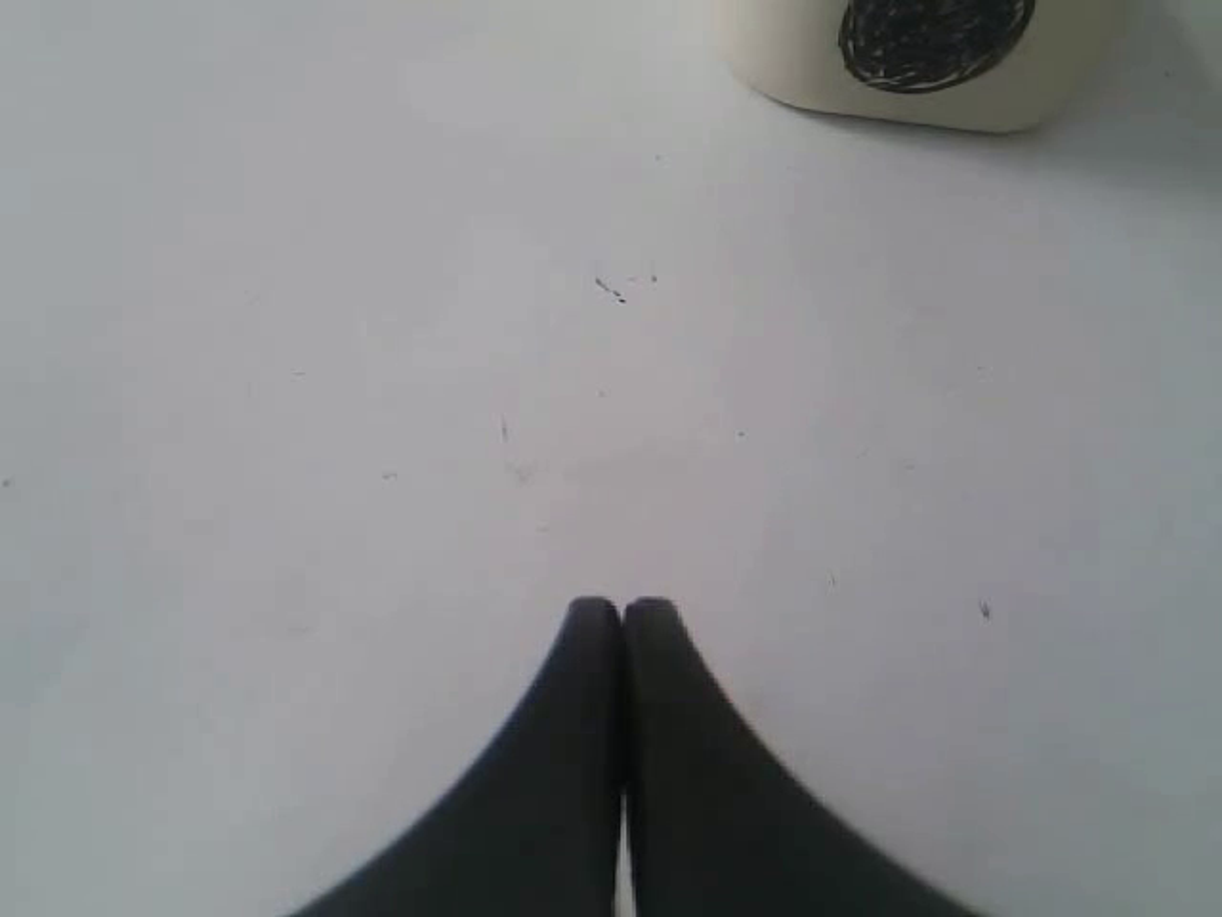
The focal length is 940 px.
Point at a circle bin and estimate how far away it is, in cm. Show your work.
Pixel: (917, 58)
Endpoints: (732, 65), (1093, 65)
Apparent size = 1093 − 732 = 361 px
Physical size ≈ 14.1 cm
Depth = focal length × physical size ÷ apparent size = 940 × 14.1 ÷ 361 = 36.7 cm
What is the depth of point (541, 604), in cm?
24.2
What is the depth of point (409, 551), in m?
0.246
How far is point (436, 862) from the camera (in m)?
0.065
